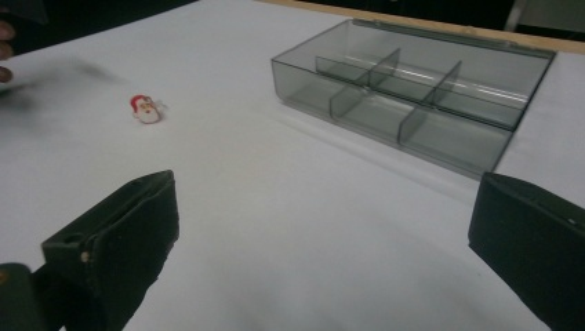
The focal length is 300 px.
What's the depth of the small Santa charm in this frame? Around 10.7 inches.
How wide must the gripper open to fit around the small Santa charm? Around 0.9 inches.
